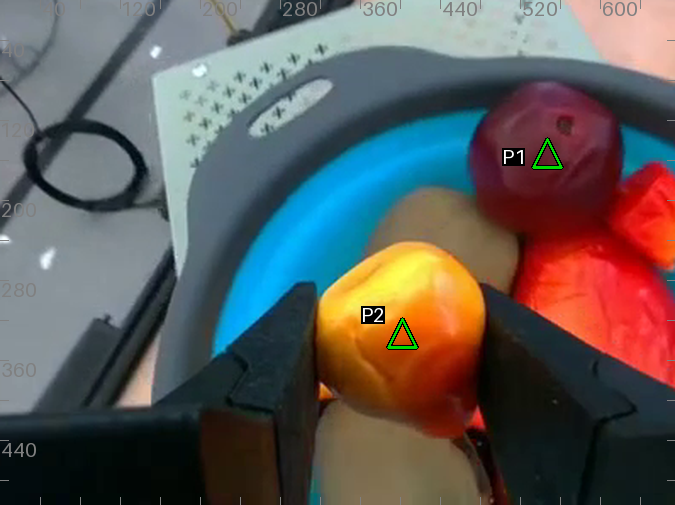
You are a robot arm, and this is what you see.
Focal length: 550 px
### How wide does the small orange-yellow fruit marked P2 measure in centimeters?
2.6 cm.

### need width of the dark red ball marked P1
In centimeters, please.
4.4 cm.

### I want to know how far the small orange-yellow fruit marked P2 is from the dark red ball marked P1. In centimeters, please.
9.4 cm.

